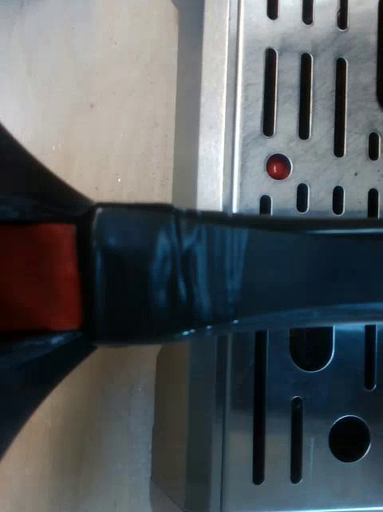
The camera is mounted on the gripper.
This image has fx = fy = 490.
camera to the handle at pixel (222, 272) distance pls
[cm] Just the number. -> 10.1
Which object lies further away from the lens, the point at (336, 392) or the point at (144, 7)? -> point at (144, 7)
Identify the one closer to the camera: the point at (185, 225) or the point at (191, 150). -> point at (185, 225)
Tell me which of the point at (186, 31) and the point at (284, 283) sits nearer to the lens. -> point at (284, 283)
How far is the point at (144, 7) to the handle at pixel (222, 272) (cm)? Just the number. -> 20.8
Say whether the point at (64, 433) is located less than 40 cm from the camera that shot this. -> Yes.
